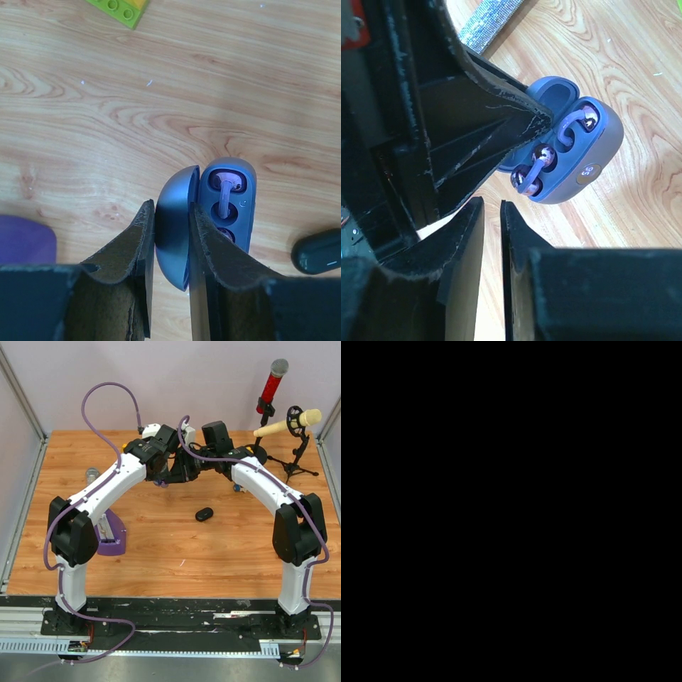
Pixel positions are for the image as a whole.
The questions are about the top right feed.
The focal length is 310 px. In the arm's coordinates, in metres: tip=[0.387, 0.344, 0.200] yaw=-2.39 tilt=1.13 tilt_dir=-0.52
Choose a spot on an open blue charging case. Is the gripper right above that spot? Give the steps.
Open blue charging case: pixel (592, 152)
Going straight down, the gripper lands at: (491, 205)
Error right in the image ≈ 0.044 m
Error up in the image ≈ 0.025 m
Image right, in the arm's axes = (cos(yaw), sin(yaw)) = (cos(-2.39), sin(-2.39)) = (-0.731, -0.683)
Image up, in the arm's axes = (-sin(yaw), cos(yaw)) = (0.683, -0.731)
Move = error right × image right + error up × image up = 0.044 × (-0.731, -0.683) + 0.025 × (0.683, -0.731) = (-0.015, -0.048) m
Goal = tip + move = (0.387, 0.344) + (-0.015, -0.048) = (0.372, 0.296) m
Length of the move = √((-0.015)² + (-0.048)²) = 0.050 m
Lined up (within 0.02 m)? 0.050 ≥ 0.02, so no
